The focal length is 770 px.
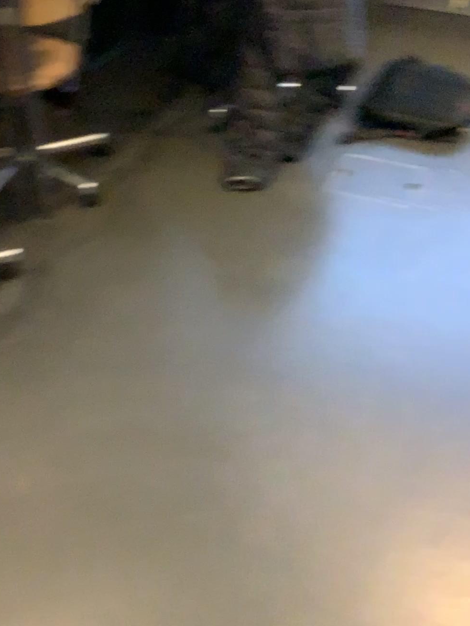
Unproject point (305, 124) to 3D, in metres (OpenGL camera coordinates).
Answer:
(0.25, 0.66, -2.66)

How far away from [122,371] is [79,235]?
24.4 inches

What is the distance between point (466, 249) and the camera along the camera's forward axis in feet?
7.73

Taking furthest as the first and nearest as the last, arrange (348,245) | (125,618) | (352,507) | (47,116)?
(47,116) > (348,245) > (352,507) > (125,618)

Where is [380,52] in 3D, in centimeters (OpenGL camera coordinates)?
(71, 126, -365)

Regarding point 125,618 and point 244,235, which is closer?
point 125,618

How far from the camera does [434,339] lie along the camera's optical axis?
2045mm

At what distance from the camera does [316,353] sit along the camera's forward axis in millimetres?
1988

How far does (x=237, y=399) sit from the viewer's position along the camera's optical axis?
186cm

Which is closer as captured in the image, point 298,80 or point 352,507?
point 352,507

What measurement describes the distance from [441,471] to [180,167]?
4.76 feet

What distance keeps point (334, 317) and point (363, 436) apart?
1.35ft

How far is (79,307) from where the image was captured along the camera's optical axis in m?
2.10

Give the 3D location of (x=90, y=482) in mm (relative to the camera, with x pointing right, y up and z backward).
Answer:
(-309, -360, -1662)

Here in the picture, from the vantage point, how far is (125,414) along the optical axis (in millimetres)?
1814

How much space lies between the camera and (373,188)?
2.62 m

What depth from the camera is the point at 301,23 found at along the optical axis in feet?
8.22

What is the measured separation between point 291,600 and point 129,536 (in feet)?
1.11

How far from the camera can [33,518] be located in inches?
62.6

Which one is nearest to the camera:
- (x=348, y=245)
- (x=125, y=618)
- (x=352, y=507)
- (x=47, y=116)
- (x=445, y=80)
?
(x=125, y=618)

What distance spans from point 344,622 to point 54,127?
189 cm

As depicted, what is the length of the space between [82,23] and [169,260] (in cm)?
72

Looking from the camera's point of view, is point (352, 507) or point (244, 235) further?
point (244, 235)
